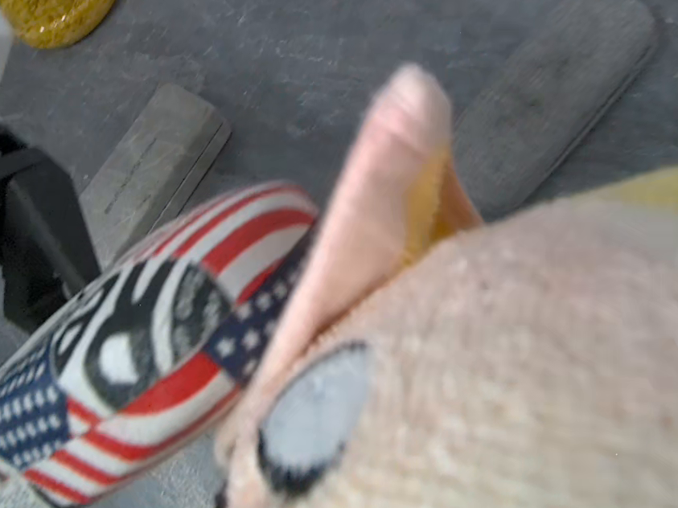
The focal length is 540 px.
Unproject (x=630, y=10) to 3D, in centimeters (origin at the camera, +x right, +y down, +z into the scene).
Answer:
(18.0, -14.3, 33.1)

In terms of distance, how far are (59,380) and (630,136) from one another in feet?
1.151

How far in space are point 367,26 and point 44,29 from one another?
0.337 meters

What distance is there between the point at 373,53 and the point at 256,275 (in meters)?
0.366

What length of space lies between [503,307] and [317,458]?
2.5 centimetres

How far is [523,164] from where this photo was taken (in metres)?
0.328

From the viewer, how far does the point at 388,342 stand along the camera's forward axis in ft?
0.211

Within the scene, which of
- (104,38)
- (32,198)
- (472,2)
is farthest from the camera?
(104,38)

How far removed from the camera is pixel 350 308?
0.231 ft

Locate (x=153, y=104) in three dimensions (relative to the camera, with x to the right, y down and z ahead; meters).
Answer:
(-0.156, -0.117, 0.426)

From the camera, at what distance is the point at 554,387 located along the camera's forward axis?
0.054 meters

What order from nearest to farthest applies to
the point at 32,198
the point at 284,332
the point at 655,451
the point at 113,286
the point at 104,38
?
the point at 655,451 → the point at 284,332 → the point at 113,286 → the point at 32,198 → the point at 104,38

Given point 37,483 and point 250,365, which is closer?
point 250,365

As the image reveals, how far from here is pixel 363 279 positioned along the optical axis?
0.069 metres

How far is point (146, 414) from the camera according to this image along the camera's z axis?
0.293 feet

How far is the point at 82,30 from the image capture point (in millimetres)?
519

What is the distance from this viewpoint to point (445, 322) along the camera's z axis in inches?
2.44

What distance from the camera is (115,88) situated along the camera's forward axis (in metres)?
0.493

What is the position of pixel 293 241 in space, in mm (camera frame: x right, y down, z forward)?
(-9, -3, 96)

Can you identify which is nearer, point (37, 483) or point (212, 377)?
point (212, 377)

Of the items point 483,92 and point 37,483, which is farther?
point 483,92

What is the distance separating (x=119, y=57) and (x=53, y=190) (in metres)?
0.380
